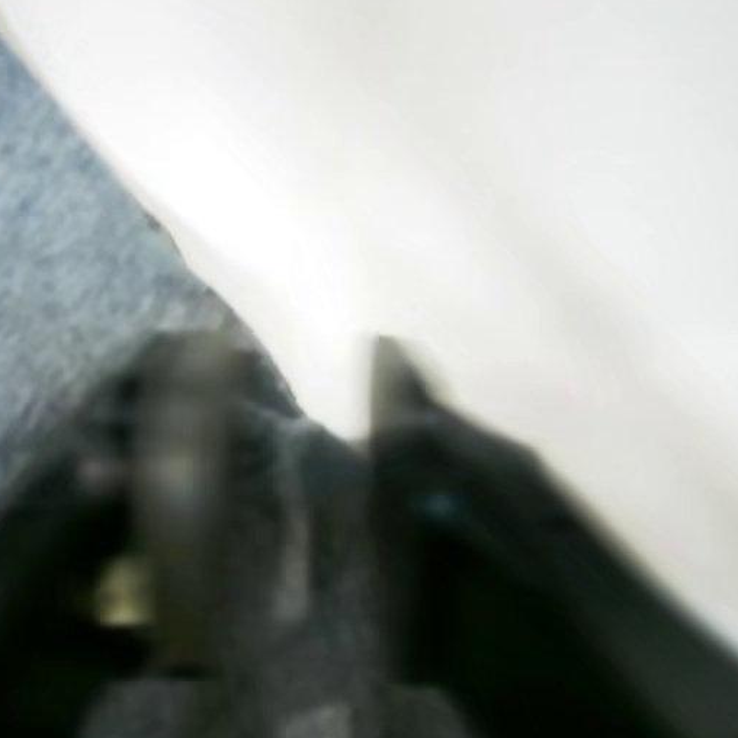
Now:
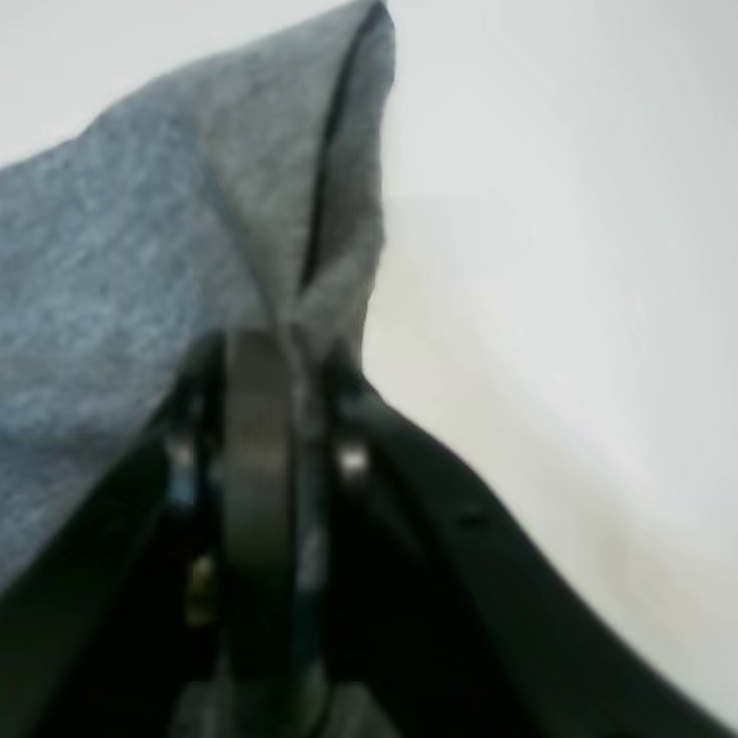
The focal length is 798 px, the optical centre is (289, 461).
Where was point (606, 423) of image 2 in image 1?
[282, 224]
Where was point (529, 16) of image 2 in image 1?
out of view
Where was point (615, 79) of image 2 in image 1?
out of view
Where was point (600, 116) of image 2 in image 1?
out of view
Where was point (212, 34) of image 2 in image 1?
out of view
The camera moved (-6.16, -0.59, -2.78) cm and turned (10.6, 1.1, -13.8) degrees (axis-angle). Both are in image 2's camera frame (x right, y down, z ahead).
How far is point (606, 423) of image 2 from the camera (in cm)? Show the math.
Match in image 1: (282, 224)
Lens distortion: small
Without the rotation = (282, 224) rotated by (-10.6, -1.1, 13.8) degrees = (305, 380)
Shift in x = 305 - 606 = -301 px
Pixels from centre = 305 - 289 = 16 px
Depth = (focal length × move right - pixels from centre × move ahead) / shift = (798 × (-6.16) - 16 × (-2.78)) / (-301) = (-4915.68 - (-44.48)) / (-301) = -4871.2 / (-301) = 16.2 cm
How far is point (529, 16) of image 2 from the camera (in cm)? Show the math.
Match in image 1: out of view, so can't triangulate
Depth ≈ 16.9 cm
